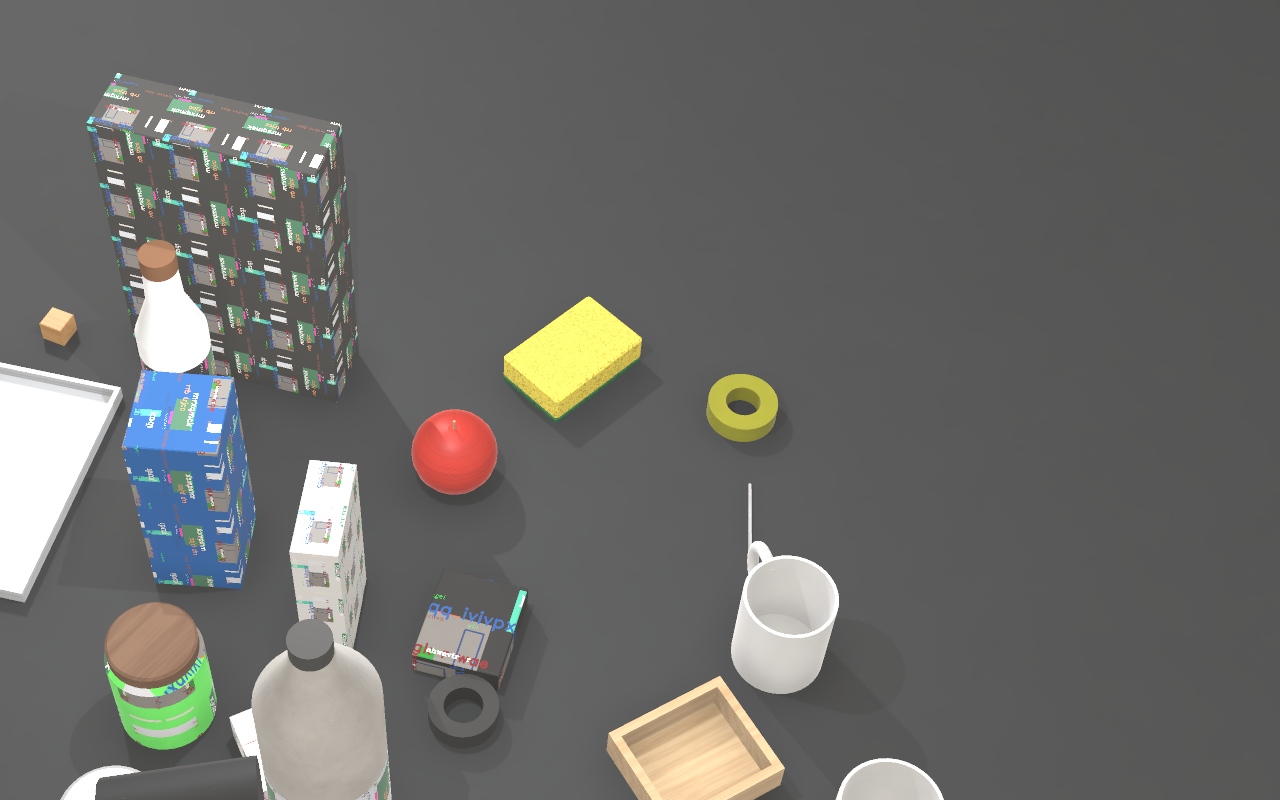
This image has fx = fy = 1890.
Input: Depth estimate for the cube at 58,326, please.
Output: 1.72 m
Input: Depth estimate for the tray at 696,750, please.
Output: 1.53 m
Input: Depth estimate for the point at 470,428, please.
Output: 1.63 m
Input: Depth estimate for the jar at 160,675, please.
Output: 1.41 m
